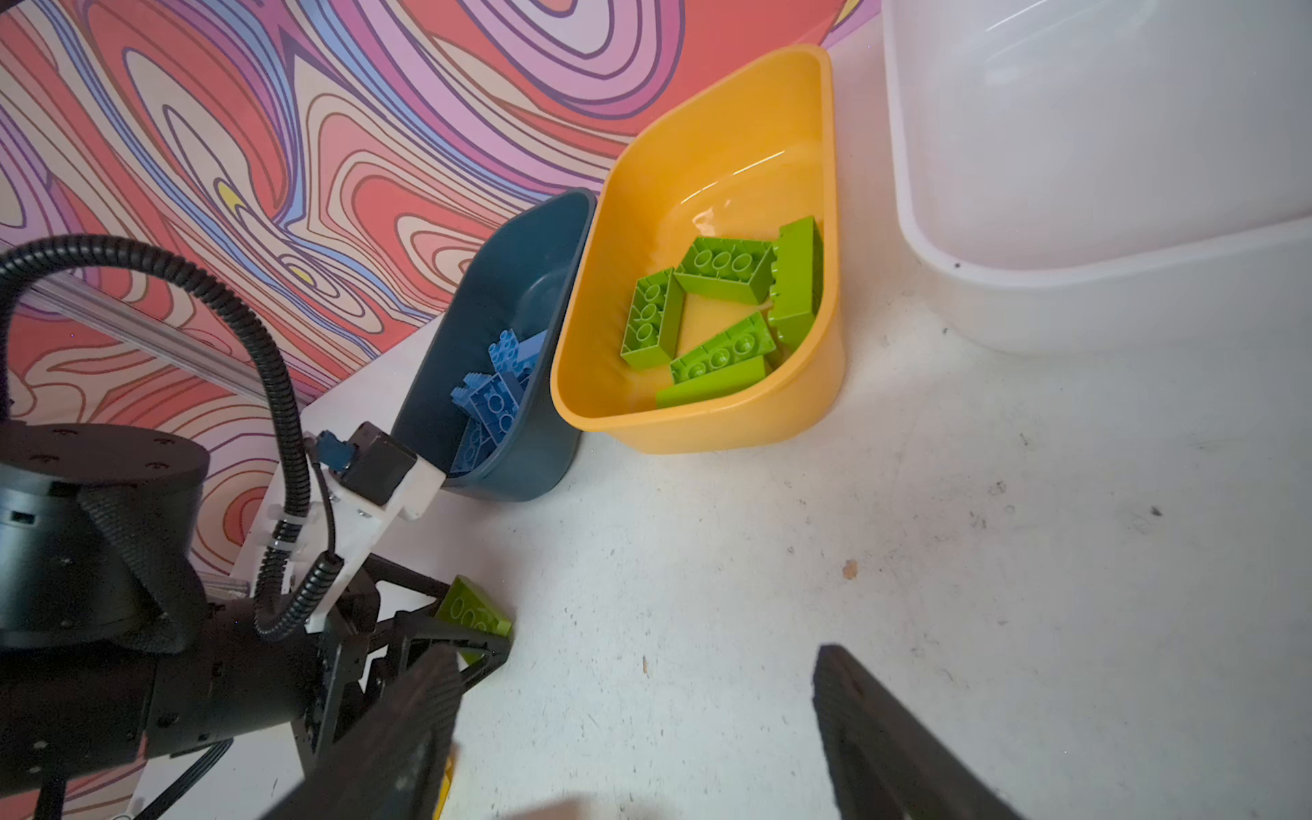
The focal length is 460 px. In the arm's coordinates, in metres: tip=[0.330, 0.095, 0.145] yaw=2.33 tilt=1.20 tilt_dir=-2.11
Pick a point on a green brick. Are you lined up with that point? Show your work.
Green brick: pixel (658, 294)
Going straight down, the gripper lands at: (817, 718)
Offset right in the picture ≈ -0.041 m
Offset up in the picture ≈ 0.236 m
Picture right, in the arm's axes = (cos(yaw), sin(yaw)) = (cos(2.33), sin(2.33)) = (-0.688, 0.725)
Picture up, in the arm's axes = (-sin(yaw), cos(yaw)) = (-0.725, -0.688)
Move = offset right · picture right + offset up · picture up = -0.041 · (-0.688, 0.725) + 0.236 · (-0.725, -0.688) = (-0.143, -0.192) m
New position = tip + move = (0.330, 0.095) + (-0.143, -0.192) = (0.187, -0.097) m
Distance to move = √((-0.143)² + (-0.192)²) = 0.239 m
Lined up (within 0.02 m)? 0.239 ≥ 0.02, so no
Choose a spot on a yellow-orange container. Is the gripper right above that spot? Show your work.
Yellow-orange container: pixel (726, 169)
Going straight down, the gripper lands at: (817, 718)
Offset right in the picture ≈ 0.024 m, ignoring height (the point only appears left of the landing spot because of the viewpoint)
Offset up in the picture ≈ 0.335 m
Picture right, in the arm's axes = (cos(yaw), sin(yaw)) = (cos(2.33), sin(2.33)) = (-0.688, 0.725)
Picture up, in the arm's axes = (-sin(yaw), cos(yaw)) = (-0.725, -0.688)
Move = offset right · picture right + offset up · picture up = 0.024 · (-0.688, 0.725) + 0.335 · (-0.725, -0.688) = (-0.259, -0.213) m
New position = tip + move = (0.330, 0.095) + (-0.259, -0.213) = (0.071, -0.118) m
Distance to move = √((-0.259)² + (-0.213)²) = 0.335 m
Lined up (within 0.02 m)? 0.335 ≥ 0.02, so no
